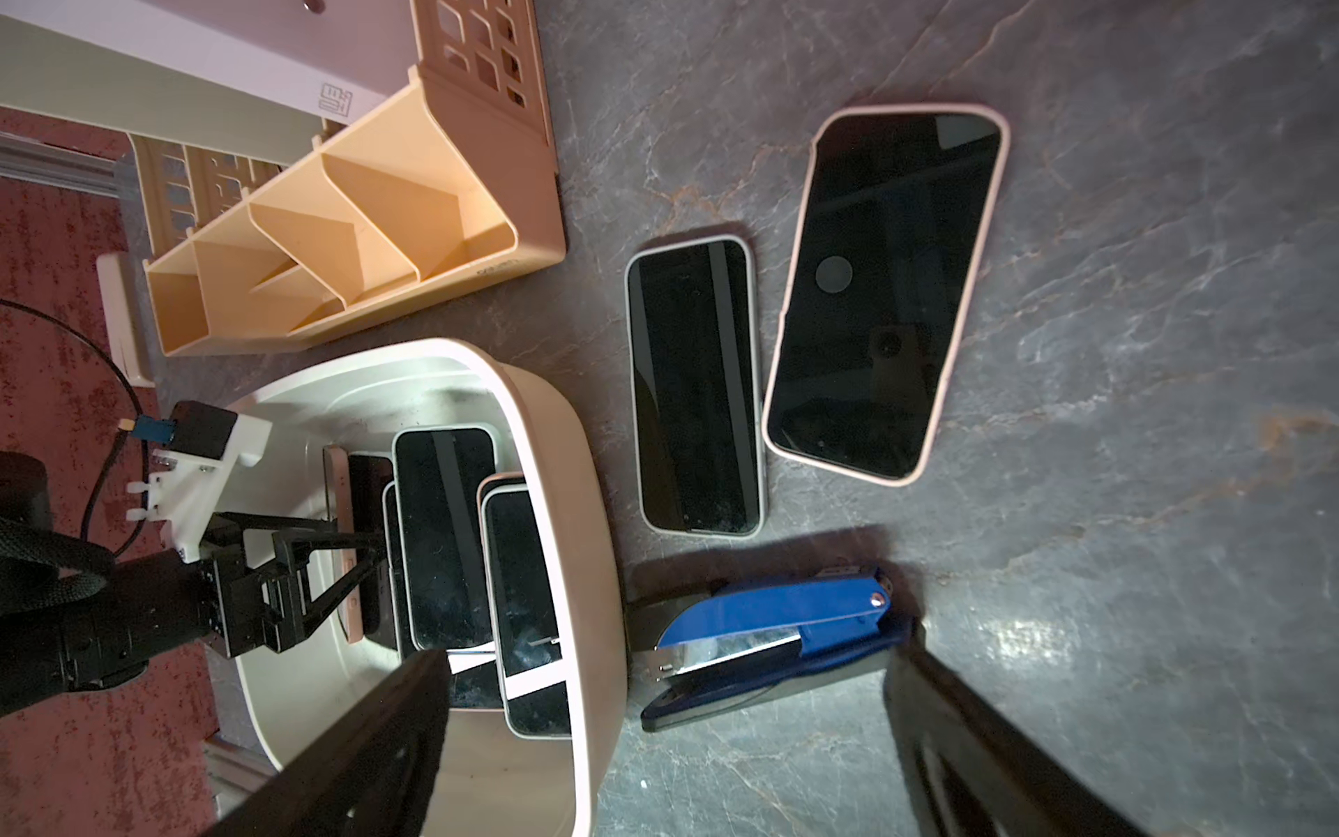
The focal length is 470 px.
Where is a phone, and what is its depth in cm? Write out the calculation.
Pixel: (904, 164)
Edge pixels: (792, 259), (967, 304)
Apparent size = √((967 - 792)² + (304 - 259)²) = 181 px
True size ≈ 7.8 cm
Depth = focal length · true size / apparent size = 470 · 7.8 / 181 = 20.3 cm
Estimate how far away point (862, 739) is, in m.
0.244
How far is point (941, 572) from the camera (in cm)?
22.1
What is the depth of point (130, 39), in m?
0.180
